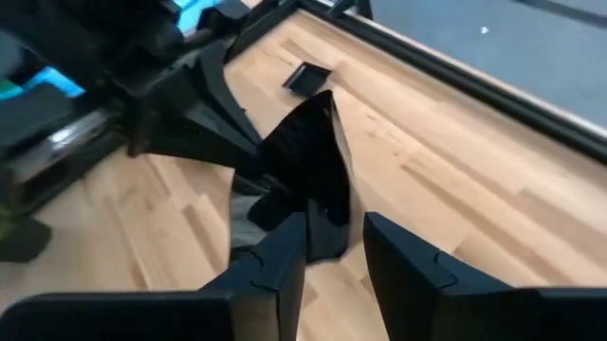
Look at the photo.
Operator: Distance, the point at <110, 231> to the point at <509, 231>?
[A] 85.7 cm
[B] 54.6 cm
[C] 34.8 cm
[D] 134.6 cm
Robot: [B] 54.6 cm
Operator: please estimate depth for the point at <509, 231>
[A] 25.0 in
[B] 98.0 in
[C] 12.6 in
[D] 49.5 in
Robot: [C] 12.6 in
